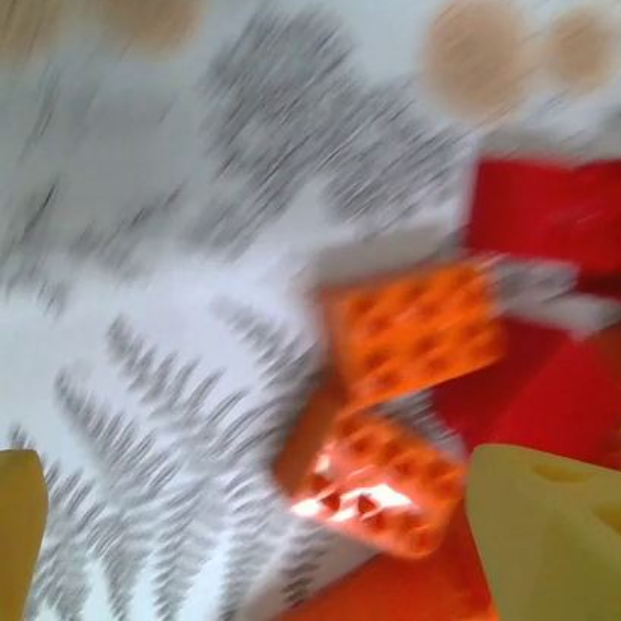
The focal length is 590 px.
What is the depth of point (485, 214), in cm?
18.4
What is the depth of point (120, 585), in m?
0.166
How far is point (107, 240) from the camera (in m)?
0.159
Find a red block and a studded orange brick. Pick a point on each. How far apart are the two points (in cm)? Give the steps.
Red block: at (551, 397), depth: about 16.7 cm
Studded orange brick: at (416, 331), depth: about 16.6 cm
Offset across the image: about 4.3 cm
Depth offset = 16.7 - 16.6 = 0.1 cm
Distance = sqrt(offset across the image^2 + depth offset^2) = sqrt(4.3^2 + 0.1^2) = 4.3 cm
